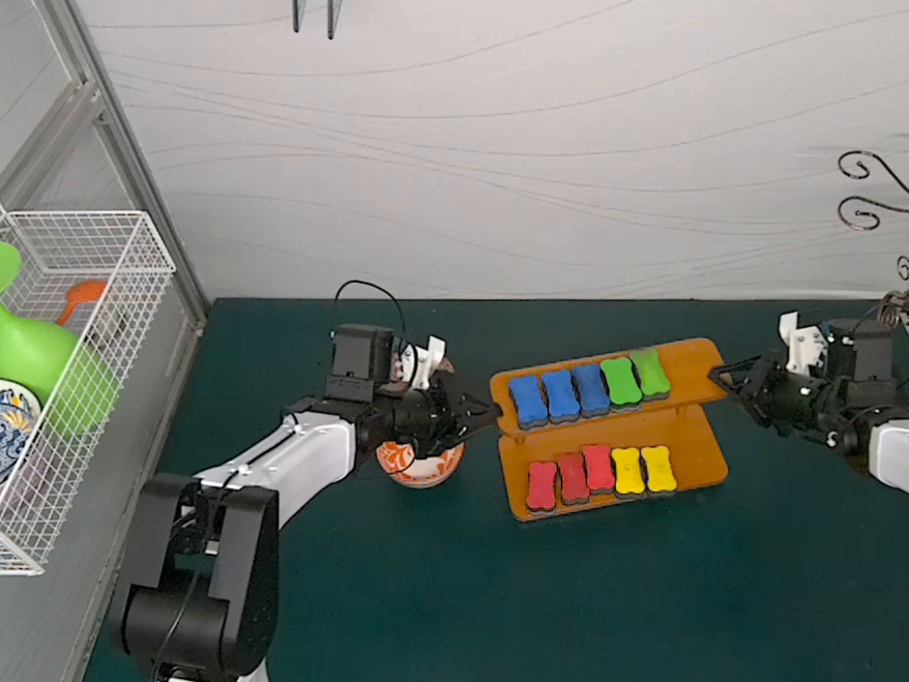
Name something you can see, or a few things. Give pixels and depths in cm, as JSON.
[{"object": "orange item in basket", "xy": [77, 294], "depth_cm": 78.8}]
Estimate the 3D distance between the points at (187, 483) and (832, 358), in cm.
61.8
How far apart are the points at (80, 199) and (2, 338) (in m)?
0.404
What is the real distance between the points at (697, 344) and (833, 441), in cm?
26.4
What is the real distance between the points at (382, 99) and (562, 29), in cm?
25.1
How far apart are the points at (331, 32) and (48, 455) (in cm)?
47.4
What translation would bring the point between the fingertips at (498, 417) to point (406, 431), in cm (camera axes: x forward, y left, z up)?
-9.8, 9.6, -0.9
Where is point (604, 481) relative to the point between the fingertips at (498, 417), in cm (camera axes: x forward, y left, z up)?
6.7, -13.5, -8.8
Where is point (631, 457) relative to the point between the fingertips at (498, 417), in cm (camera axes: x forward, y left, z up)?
9.1, -17.4, -5.9
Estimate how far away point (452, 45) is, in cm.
93.9
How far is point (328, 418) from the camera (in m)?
0.705
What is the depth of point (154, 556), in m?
0.510
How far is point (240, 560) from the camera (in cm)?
50.4
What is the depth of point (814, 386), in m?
0.838
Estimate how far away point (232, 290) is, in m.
1.229
